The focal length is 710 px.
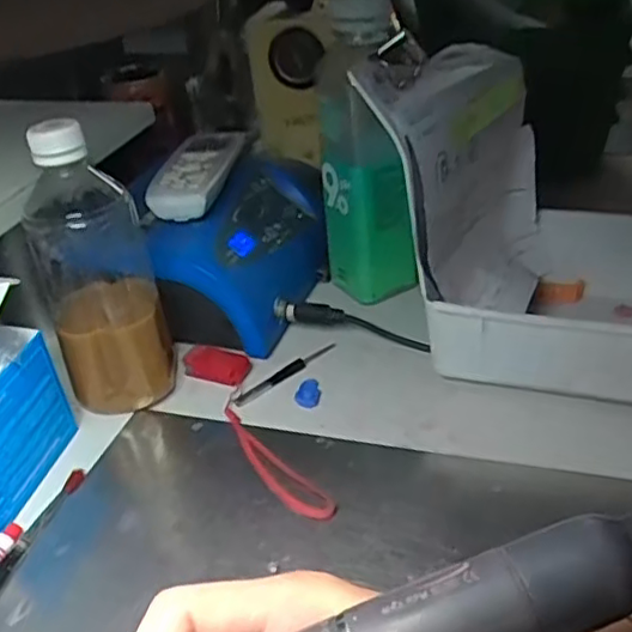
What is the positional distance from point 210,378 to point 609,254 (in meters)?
0.30

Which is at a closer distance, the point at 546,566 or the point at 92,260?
the point at 546,566

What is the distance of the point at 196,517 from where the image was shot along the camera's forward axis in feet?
1.31

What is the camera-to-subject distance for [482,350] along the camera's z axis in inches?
17.46

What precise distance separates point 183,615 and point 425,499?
0.23m

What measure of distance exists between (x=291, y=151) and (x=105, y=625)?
1.669 feet

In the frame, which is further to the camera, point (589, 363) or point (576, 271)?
point (576, 271)

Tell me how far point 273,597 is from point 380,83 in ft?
1.01

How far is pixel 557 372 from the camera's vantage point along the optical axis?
0.43 metres

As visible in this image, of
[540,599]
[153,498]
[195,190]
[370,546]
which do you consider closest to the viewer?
[540,599]

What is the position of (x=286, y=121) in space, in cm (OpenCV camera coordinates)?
(-2.9, -19.3, 72.0)

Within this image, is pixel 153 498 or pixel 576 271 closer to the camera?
pixel 153 498

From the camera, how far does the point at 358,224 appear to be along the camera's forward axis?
53.9 cm

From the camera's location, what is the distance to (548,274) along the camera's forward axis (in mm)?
545

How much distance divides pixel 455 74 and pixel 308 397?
231 mm

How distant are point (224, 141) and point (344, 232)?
14.6cm

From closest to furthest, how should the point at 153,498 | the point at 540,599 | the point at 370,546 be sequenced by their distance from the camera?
the point at 540,599
the point at 370,546
the point at 153,498

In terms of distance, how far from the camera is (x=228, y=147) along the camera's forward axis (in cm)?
60.7

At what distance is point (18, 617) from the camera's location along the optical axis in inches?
13.78

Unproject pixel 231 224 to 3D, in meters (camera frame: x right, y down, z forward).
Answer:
(-0.063, -0.068, 0.537)

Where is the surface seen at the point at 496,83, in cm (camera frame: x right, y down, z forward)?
(11.9, -15.4, 48.0)

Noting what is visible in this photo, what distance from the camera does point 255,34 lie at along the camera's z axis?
704 mm

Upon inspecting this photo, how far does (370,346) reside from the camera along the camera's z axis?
51.6 cm
